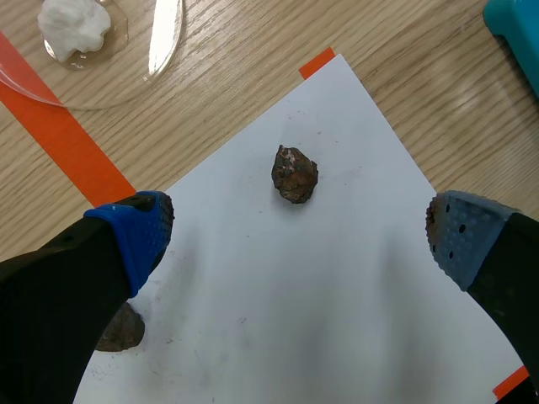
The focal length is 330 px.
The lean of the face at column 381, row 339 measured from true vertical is 90°.
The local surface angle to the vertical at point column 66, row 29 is 64°.
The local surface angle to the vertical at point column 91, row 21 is 58°.
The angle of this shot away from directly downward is 8°.
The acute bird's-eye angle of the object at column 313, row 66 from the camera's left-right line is 37°.
